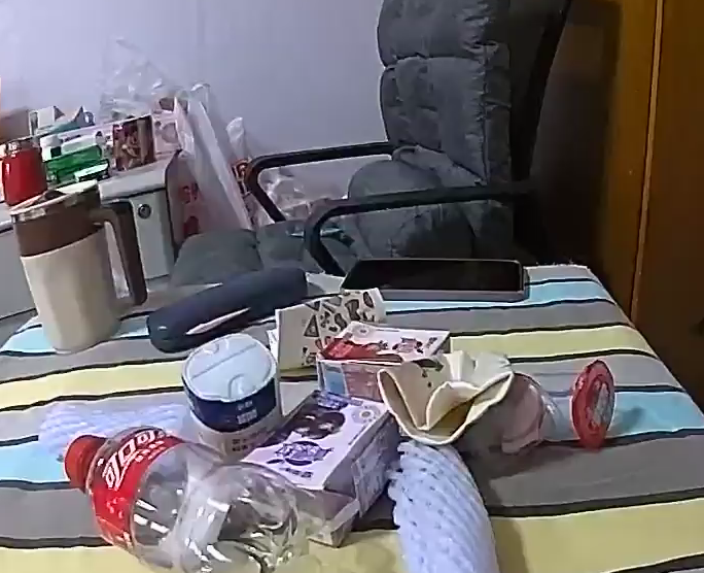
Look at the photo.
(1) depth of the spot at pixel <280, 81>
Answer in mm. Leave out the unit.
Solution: 1394
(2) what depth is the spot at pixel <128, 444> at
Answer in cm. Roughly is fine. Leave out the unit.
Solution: 27
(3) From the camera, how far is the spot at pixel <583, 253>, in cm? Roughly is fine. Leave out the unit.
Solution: 88
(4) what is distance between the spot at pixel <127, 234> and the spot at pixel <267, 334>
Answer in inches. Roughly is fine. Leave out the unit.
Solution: 6
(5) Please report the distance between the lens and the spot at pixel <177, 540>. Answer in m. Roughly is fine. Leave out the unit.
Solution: 0.23
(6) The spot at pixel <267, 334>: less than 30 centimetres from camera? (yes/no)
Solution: No.
